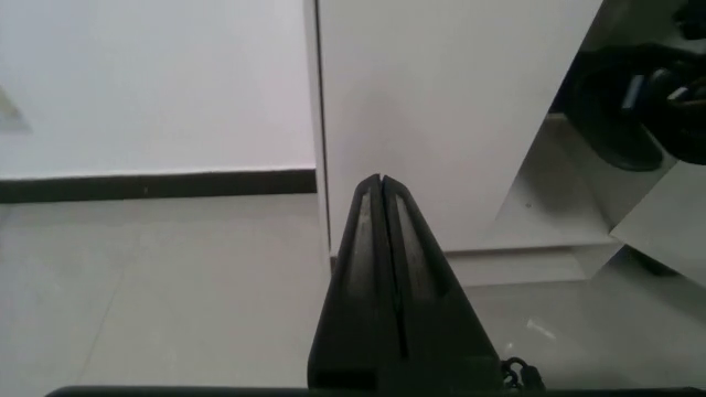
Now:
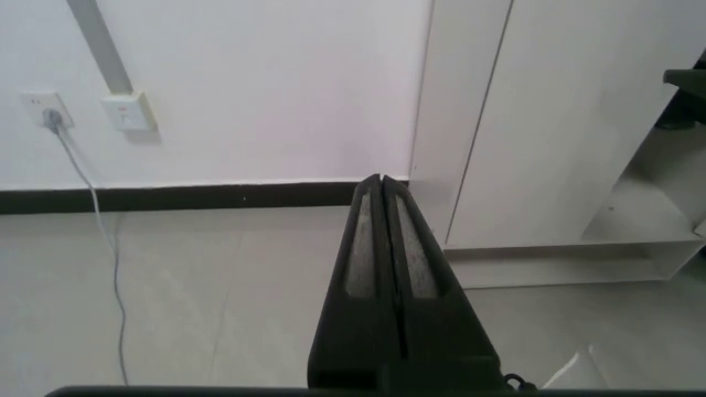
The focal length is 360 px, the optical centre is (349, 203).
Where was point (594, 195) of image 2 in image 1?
[491, 199]
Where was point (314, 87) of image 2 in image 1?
[188, 66]
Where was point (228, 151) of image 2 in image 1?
[110, 139]
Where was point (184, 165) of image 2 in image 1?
[64, 154]
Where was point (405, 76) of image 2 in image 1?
[292, 51]
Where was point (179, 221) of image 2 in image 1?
[70, 214]
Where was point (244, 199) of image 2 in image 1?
[140, 189]
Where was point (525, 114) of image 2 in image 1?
[370, 107]
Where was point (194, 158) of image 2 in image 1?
[73, 146]
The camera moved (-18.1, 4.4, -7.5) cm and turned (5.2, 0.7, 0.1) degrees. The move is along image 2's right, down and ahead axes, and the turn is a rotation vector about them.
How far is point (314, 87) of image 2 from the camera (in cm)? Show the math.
Same point in image 1: (188, 66)
Lens distortion: small
With the camera's turn undone = (188, 66) rotated by (-5.2, -0.7, -0.1) degrees = (187, 102)
Shift in x = 187 − 314 = -127 px
Pixels from centre = 187 − 349 = -162 px
Depth = (focal length × move right − pixels from centre × move ahead) / shift = (360 × (-18.1) − (-162) × (-7.5)) / (-127) = (-6516 − 1215) / (-127) = -7731 / (-127) = 60.9 cm
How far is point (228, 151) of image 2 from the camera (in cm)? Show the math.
Same point in image 1: (110, 139)
Lens distortion: small
With the camera's turn undone = (110, 139) rotated by (-5.2, -0.7, -0.1) degrees = (106, 172)
Shift in x = 106 − 228 = -122 px
Pixels from centre = 106 − 349 = -243 px
Depth = (focal length × move right − pixels from centre × move ahead) / shift = (360 × (-18.1) − (-243) × (-7.5)) / (-122) = (-6516 − 1822.5) / (-122) = -8338.5 / (-122) = 68.3 cm
